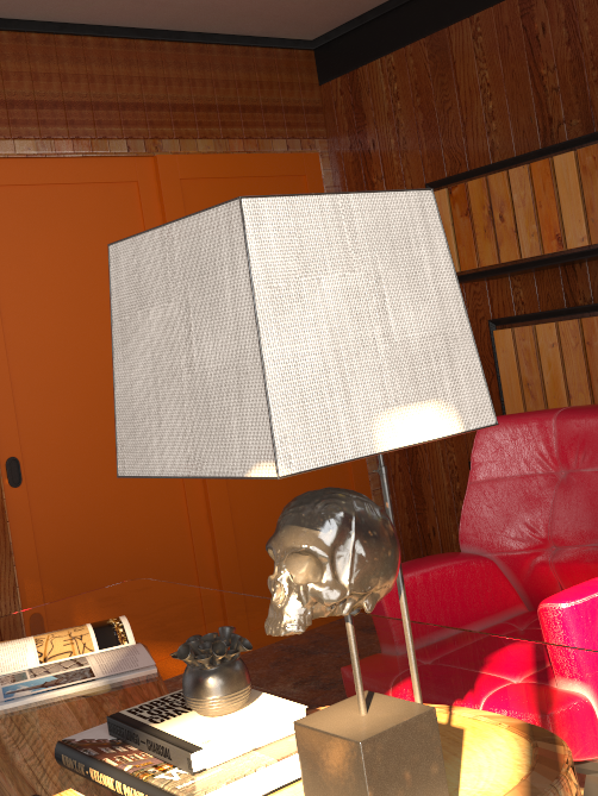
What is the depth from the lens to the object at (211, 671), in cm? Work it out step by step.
Opposite edges: (220, 627), (219, 716)
Physical size across the view ≈ 13.1 cm
Apparent size = √((220 − 219)² + (716 − 627)²) = 89 px
Focal length ≈ 1060 px
Distance = focal length × physical size / apparent size = 1060 × 13.1 / 89 = 156.0 cm
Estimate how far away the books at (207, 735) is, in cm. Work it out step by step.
Opposite edges: (106, 721), (305, 715)
Physical size across the view ≈ 29.2 cm
Apparent size = √((305 − 106)² + (721 − 715)²) = 199 px
Distance = focal length × physical size / apparent size = 1060 × 29.2 / 199 = 155.5 cm
